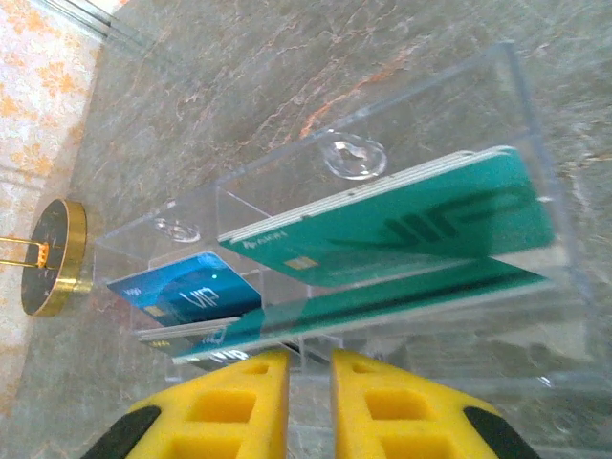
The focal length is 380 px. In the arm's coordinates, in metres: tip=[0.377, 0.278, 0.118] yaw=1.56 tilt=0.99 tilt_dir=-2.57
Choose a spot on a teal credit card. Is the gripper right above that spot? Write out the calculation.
Teal credit card: pixel (466, 205)
Where the gripper would land: (451, 358)
Offset right in the picture ~ 0.039 m
Offset up in the picture ~ 0.037 m
Picture right, in the arm's axes = (cos(yaw), sin(yaw)) = (cos(1.56), sin(1.56)) = (0.011, 1.000)
Picture up, in the arm's axes = (-sin(yaw), cos(yaw)) = (-1.000, 0.011)
Move = offset right * picture right + offset up * picture up = 0.039 * (0.011, 1.000) + 0.037 * (-1.000, 0.011) = (-0.037, 0.039) m
New position = tip + move = (0.377, 0.278) + (-0.037, 0.039) = (0.340, 0.317) m
Distance to move = sqrt((-0.037)**2 + 0.039**2) = 0.054 m
Lined up (within 0.02 m)? 0.054 >= 0.02, so no
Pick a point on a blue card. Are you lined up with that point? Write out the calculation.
Blue card: pixel (196, 289)
Where the gripper would land: (451, 358)
Offset right in the picture ~ -0.077 m
Offset up in the picture ~ 0.029 m
Picture right, in the arm's axes = (cos(yaw), sin(yaw)) = (cos(1.56), sin(1.56)) = (0.011, 1.000)
Picture up, in the arm's axes = (-sin(yaw), cos(yaw)) = (-1.000, 0.011)
Move = offset right * picture right + offset up * picture up = -0.077 * (0.011, 1.000) + 0.029 * (-1.000, 0.011) = (-0.030, -0.077) m
New position = tip + move = (0.377, 0.278) + (-0.030, -0.077) = (0.347, 0.201) m
Distance to move = sqrt((-0.030)**2 + (-0.077)**2) = 0.083 m
Lined up (within 0.02 m)? 0.083 >= 0.02, so no
